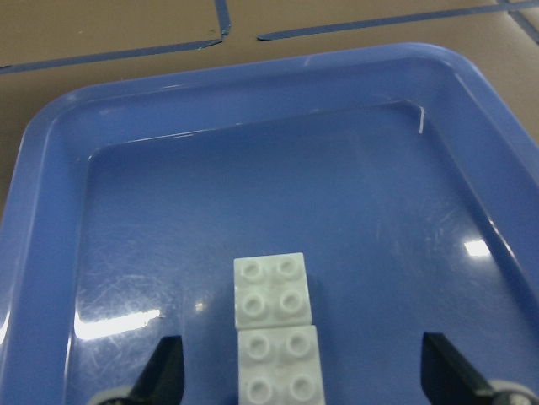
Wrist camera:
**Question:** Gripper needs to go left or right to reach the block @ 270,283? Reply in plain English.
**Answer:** I'm going with left.

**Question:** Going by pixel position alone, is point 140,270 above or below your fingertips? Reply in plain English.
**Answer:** Point 140,270 appears above the fingertips in the photo.

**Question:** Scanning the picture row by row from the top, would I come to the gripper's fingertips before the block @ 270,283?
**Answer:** No.

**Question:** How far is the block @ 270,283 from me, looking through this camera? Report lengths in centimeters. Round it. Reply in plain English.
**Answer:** Looks like 17 cm.

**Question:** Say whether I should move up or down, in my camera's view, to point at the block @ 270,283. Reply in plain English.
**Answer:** I'd say up.

